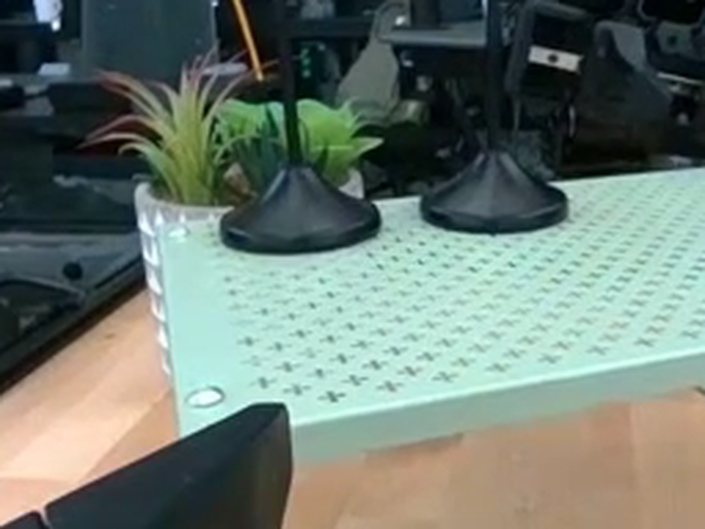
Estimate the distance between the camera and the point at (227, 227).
38.4 cm.
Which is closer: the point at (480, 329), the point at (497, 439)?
The point at (480, 329).
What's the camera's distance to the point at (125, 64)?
316.3 cm.
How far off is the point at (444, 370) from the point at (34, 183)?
373.9 cm.
